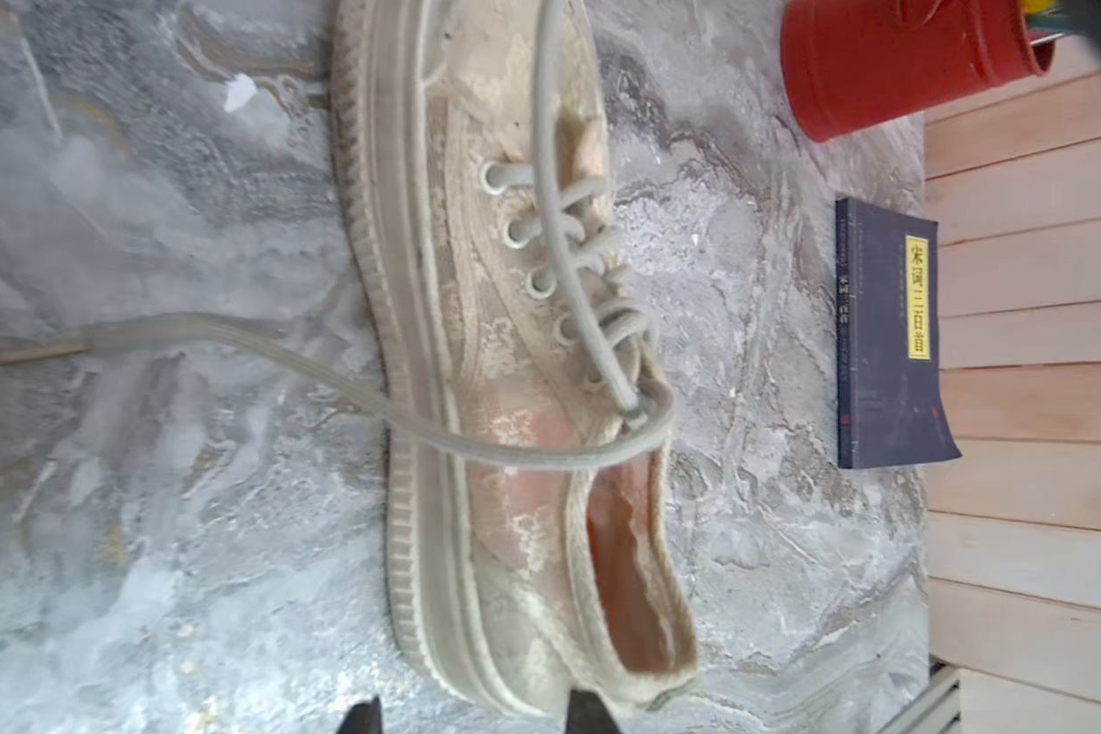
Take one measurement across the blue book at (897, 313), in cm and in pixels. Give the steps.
Actual size ≈ 17.9 cm
Edges: (897, 212), (898, 464)
Apparent size = √((898 - 897)² + (464 - 212)²) = 252 px
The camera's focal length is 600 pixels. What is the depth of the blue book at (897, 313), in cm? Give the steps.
Distance from the camera = focal length × actual size / apparent size = 600 × 17.9 / 252 = 42.6 cm
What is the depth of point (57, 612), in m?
0.15
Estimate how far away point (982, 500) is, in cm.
57.4
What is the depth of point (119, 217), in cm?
15.7
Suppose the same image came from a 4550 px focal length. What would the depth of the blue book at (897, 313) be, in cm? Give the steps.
Distance from the camera = focal length × actual size / apparent size = 4550 × 17.9 / 252 = 323.2 cm
